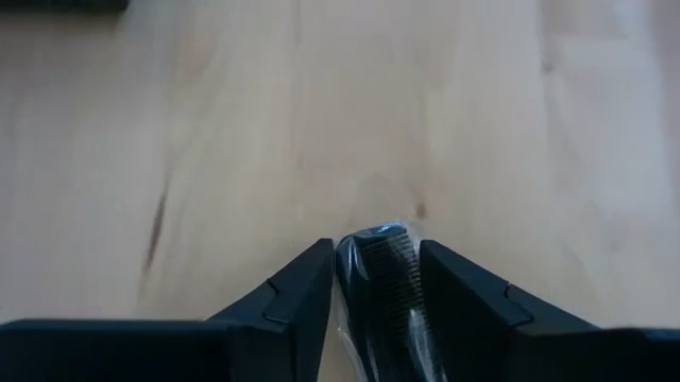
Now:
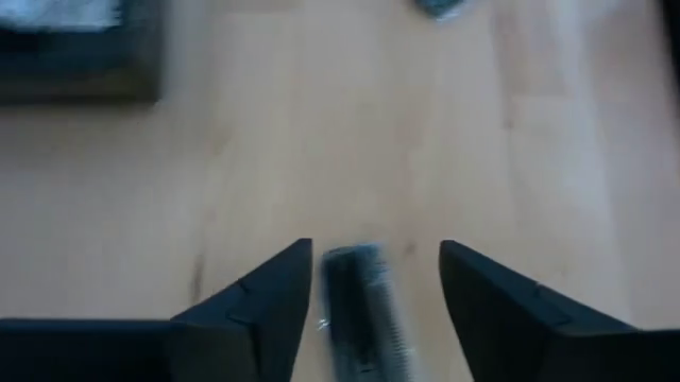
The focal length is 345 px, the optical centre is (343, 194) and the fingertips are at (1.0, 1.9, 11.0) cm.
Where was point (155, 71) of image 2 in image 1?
out of view
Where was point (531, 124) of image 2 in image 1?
[577, 69]
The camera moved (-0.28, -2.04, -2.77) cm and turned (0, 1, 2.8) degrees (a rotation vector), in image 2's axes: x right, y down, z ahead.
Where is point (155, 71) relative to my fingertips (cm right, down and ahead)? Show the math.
Match in image 1: out of view, so can't triangulate
Depth ≈ 14.4 cm
Right of the camera = (x − centre x) × depth / focal length = (155 − 343) × 14.4 / 345 = -7.8 cm
Down from the camera = (y − centre y) × depth / focal length = (71 − 194) × 14.4 / 345 = -5.1 cm
From the fingertips = (right, down, depth) − fingertips = (-7.8, -5.1, 14.4) − (1.0, 1.9, 11.0) = (-8.8, -7.0, 3.4) cm
Between the fingers? no
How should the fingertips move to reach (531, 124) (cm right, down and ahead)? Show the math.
Match in image 1: (577, 69)
Lens distortion: small
With the camera's turn undone = (577, 69) rotated by (0, -1, -2.8) degrees = (562, 59)
Parallax in y = 59 − 124 = -65 px
Pixels from centre = 59 − 194 = -135 px
Depth = (focal length × move down − pixels from centre × move ahead) / parallax = (345 × (-2.04) − (-135) × (-2.77)) / (-65) = (-703.8 − 373.95) / (-65) = -1077.75 / (-65) = 16.6 cm
Right of the camera ≈ 9.2 cm
Down from the camera ≈ -3.4 cm
From the fingertips = (right, down, depth) − fingertips = (9.2, -3.4, 16.6) − (1.0, 1.9, 11.0) = (8.2, -5.3, 5.6) cm
Between the fingers? no
